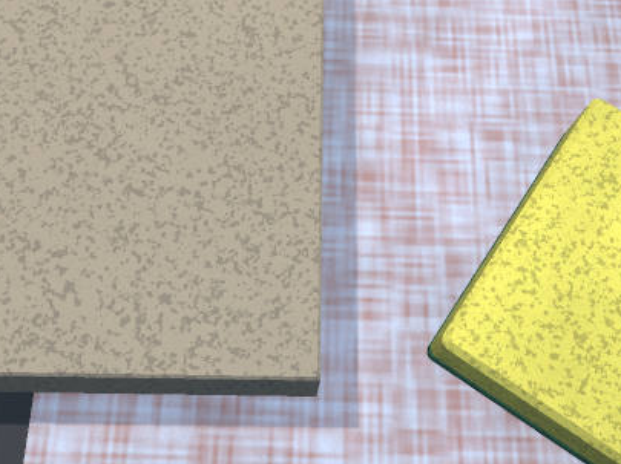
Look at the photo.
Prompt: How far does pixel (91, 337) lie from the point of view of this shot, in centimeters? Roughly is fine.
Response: 15 centimeters

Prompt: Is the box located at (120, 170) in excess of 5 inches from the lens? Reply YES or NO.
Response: YES

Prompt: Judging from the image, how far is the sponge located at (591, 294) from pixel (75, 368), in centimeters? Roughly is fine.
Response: 14 centimeters

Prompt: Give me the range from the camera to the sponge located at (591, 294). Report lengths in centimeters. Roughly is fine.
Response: 18 centimeters

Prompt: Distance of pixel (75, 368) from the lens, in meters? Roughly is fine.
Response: 0.15 meters

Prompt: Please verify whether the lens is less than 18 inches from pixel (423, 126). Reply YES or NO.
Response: YES

